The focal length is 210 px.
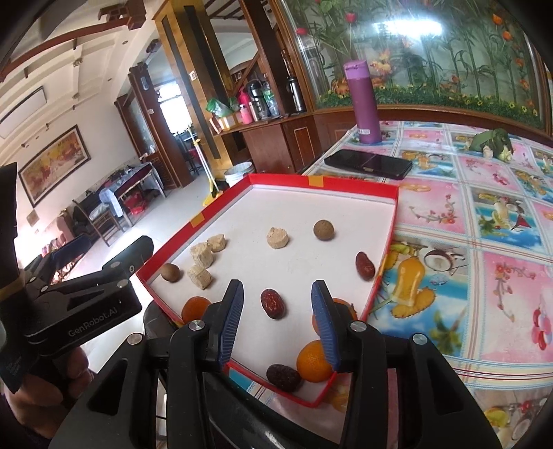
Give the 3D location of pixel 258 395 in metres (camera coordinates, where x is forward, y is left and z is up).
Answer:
(0.127, 0.012, -0.127)

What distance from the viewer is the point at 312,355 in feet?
0.39

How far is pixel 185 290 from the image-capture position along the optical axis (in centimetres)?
22.7

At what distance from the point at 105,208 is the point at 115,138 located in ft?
6.80

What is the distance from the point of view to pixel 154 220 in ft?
8.84

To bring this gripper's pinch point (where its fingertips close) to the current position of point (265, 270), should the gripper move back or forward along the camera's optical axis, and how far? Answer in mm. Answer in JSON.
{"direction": "forward", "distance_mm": 94}

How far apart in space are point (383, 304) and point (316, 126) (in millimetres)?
1501

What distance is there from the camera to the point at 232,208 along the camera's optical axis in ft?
1.14

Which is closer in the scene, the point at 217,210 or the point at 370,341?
the point at 370,341

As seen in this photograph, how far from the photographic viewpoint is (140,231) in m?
2.58

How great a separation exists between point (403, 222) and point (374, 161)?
0.579 ft

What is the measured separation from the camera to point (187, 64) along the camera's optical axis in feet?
4.91

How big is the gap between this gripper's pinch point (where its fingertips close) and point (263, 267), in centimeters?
10.0

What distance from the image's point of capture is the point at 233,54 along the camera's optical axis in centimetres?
328.3

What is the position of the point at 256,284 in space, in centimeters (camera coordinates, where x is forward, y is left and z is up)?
(21.0, 1.9, -5.5)

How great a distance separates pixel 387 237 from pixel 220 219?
0.24 metres

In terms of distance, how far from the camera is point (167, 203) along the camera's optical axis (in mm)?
3078

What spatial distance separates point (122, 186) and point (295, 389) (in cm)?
365.8

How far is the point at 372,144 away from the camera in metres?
0.46

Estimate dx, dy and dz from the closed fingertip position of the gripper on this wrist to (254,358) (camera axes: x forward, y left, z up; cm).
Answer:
(2.0, 1.7, -6.7)

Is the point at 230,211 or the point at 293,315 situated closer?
the point at 293,315

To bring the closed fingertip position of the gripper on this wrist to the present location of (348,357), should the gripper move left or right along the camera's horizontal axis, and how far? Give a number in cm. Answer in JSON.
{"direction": "right", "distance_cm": 2.5}

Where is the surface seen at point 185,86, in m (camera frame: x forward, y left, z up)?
(1.701, 0.936, 1.511)

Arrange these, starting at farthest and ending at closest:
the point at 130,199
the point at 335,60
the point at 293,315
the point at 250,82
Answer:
1. the point at 130,199
2. the point at 250,82
3. the point at 335,60
4. the point at 293,315

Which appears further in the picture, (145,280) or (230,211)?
(230,211)

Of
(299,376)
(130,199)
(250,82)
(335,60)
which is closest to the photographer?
(299,376)

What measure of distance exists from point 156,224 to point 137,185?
1.51 m
